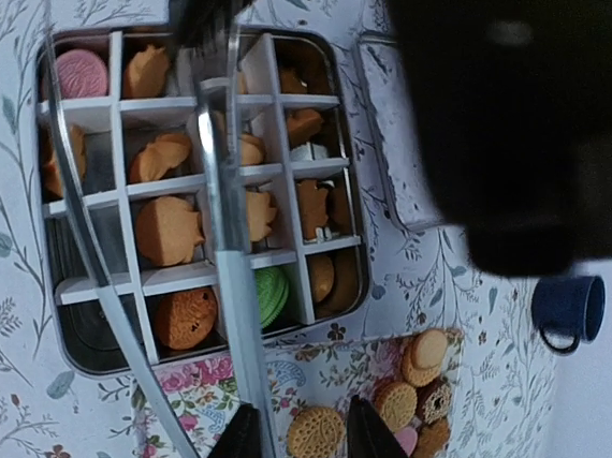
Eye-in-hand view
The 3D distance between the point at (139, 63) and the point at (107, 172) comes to 2.7 inches.
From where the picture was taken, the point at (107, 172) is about 7.8 inches away.
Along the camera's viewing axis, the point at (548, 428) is 18.8 inches out.
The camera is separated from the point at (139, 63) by 6.8 inches.
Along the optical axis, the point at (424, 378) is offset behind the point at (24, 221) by 4.9 inches.
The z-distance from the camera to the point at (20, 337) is 6.8 inches.
